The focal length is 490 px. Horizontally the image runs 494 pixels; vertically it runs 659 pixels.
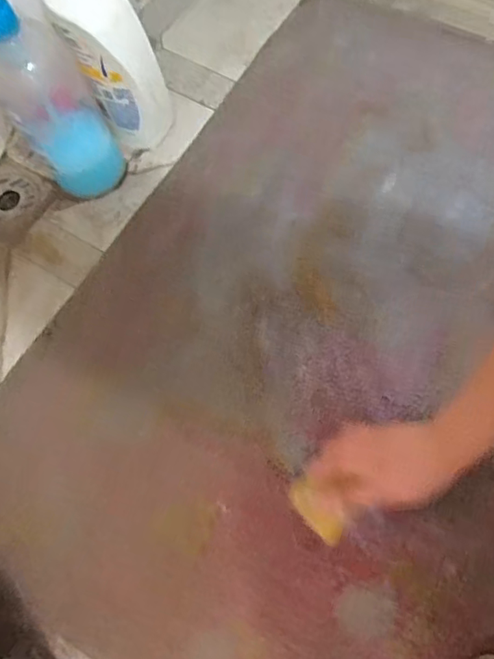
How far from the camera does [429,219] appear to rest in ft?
1.91

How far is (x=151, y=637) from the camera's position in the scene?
448mm

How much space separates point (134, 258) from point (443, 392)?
38.4 centimetres

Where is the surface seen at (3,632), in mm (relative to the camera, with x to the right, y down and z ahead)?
(-224, 281, 466)

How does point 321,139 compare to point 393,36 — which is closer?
point 321,139

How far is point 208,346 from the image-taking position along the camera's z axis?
21.67 inches

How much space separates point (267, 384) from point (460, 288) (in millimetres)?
245

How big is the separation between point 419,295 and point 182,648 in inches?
16.93

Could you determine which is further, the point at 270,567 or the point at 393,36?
the point at 393,36

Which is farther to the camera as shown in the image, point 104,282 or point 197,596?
point 104,282

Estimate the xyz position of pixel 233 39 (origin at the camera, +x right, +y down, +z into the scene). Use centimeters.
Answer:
(-1.7, -42.7, 76.1)

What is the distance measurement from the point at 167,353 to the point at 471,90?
535 mm

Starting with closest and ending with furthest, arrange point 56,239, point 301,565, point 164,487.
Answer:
point 301,565, point 164,487, point 56,239

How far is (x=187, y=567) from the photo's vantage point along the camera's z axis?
0.47m

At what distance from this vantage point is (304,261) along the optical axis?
582mm

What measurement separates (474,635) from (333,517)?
0.16m

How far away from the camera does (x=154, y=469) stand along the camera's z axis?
0.51 m

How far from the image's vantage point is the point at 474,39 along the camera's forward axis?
2.315ft

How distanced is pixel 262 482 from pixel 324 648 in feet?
0.52

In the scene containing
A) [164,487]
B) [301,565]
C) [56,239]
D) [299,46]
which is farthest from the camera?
[299,46]

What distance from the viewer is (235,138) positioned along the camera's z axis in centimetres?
66.9

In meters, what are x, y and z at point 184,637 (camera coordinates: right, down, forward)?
(-0.057, 0.283, 0.444)

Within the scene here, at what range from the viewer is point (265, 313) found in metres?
0.56
